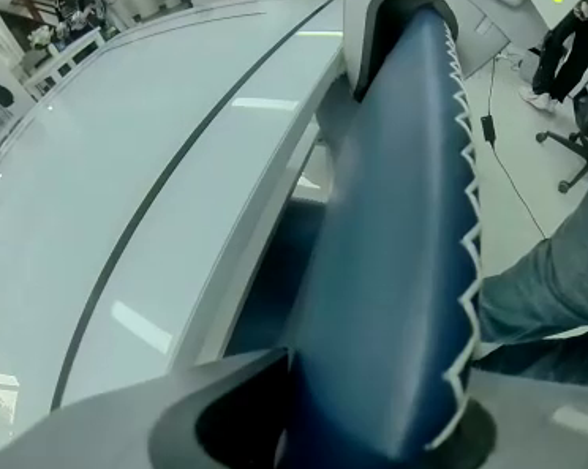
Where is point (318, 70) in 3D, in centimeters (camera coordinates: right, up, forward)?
(1.6, 11.5, 14.7)

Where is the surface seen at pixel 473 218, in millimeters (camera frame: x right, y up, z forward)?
(56, 5, 63)

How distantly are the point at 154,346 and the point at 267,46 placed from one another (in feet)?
0.757

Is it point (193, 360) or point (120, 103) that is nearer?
point (193, 360)

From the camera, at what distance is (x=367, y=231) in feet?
0.277

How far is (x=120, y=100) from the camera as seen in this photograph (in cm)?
18.3

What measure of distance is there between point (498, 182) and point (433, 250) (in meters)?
1.317

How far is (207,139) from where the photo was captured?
0.127 meters

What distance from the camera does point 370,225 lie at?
8.4 cm

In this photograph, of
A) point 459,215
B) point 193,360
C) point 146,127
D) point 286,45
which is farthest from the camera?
point 286,45

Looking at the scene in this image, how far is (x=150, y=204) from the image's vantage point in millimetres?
113

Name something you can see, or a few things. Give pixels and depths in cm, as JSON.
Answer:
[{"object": "table", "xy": [108, 204], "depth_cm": 12.0}, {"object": "backrest", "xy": [394, 285], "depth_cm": 6.5}]

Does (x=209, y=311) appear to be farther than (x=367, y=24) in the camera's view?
No

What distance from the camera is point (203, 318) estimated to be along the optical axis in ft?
0.288

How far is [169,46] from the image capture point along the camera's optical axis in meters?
0.232

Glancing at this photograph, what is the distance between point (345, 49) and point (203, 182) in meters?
0.142

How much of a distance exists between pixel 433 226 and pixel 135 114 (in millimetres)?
216

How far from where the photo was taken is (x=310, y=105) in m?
0.135
